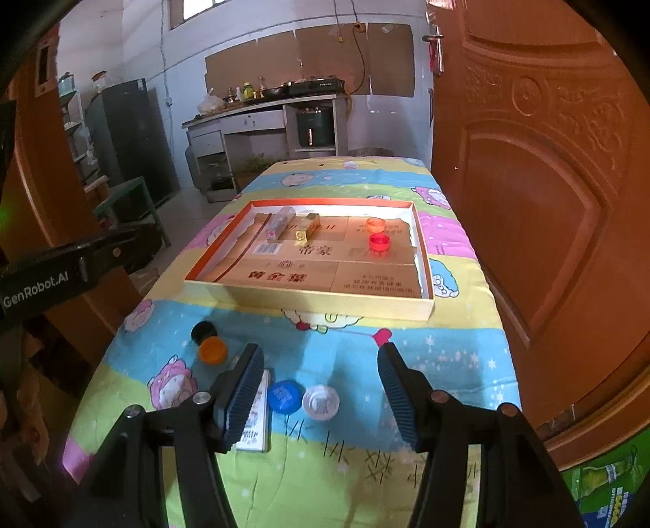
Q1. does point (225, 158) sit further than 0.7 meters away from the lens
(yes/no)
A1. Yes

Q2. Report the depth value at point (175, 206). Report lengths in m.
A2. 2.09 meters

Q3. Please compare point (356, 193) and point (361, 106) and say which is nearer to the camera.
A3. Point (356, 193)

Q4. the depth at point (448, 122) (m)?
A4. 0.58 meters

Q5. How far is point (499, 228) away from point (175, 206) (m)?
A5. 2.58 meters

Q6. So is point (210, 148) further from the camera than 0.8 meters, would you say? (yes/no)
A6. Yes

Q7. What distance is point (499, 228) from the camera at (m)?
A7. 0.50 meters

